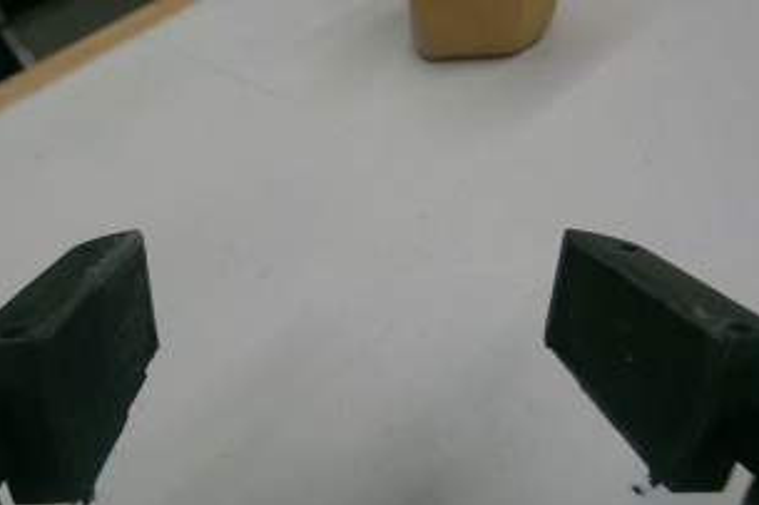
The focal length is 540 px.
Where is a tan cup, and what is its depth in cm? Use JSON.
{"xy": [461, 28], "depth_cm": 25.2}
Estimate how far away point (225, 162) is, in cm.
25.2
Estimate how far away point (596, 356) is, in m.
0.094
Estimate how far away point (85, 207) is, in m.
0.252
